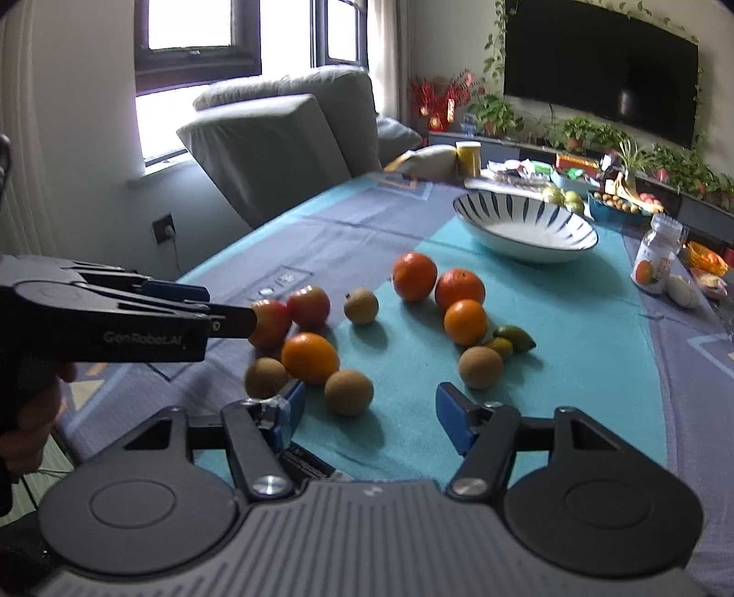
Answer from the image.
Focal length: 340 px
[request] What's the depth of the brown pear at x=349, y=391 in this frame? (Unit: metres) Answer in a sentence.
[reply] In camera coordinates, the brown pear at x=349, y=391 has a depth of 0.177m.
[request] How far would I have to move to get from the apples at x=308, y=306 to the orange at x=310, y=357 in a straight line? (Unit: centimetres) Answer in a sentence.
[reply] The actual distance between the apples at x=308, y=306 and the orange at x=310, y=357 is close to 5.2cm.
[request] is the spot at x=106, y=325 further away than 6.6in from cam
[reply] No.
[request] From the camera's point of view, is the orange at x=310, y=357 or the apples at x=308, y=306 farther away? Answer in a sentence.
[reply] Measured from the camera, the farther of the apples at x=308, y=306 and the orange at x=310, y=357 is the apples.
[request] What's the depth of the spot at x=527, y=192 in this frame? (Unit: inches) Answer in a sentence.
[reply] Measured from the camera, the spot at x=527, y=192 is 37.5in away.
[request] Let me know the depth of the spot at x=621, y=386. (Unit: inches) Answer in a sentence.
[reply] The estimated depth of the spot at x=621, y=386 from the camera is 7.4in.
